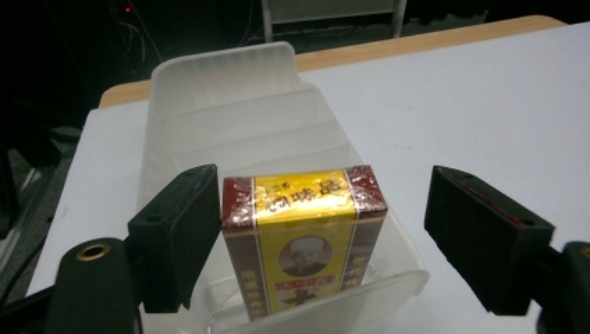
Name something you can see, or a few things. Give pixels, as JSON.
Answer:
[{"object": "clear tray", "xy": [230, 89]}, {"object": "box", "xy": [304, 235]}]

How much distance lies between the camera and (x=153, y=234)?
0.066 meters
